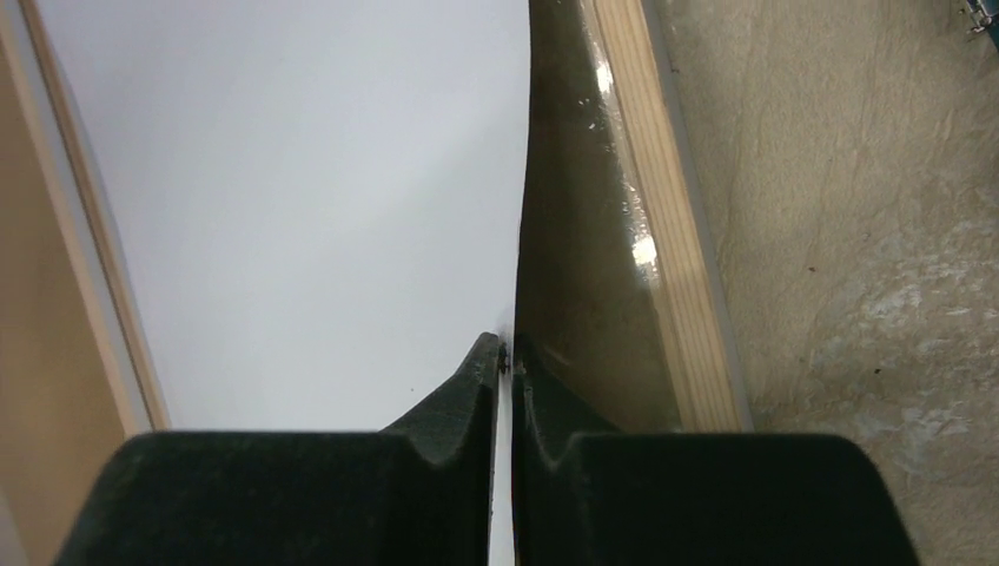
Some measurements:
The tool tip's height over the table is 2.9 centimetres.
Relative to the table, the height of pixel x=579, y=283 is 0.0 centimetres.
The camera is 15.5 centimetres above the table.
